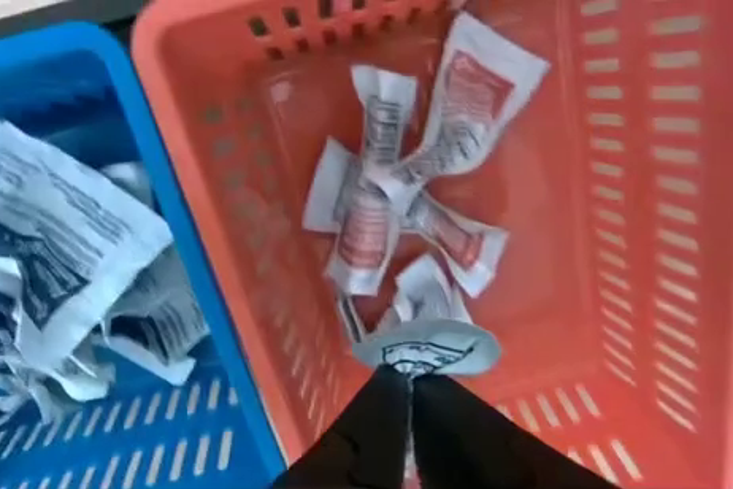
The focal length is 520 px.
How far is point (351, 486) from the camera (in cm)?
5.9
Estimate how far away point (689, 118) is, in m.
0.11
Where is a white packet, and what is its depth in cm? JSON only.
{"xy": [491, 73], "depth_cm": 13.8}
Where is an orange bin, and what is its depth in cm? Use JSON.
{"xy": [617, 177], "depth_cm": 14.3}
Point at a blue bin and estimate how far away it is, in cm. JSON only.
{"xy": [164, 438], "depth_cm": 15.2}
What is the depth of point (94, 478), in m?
0.14
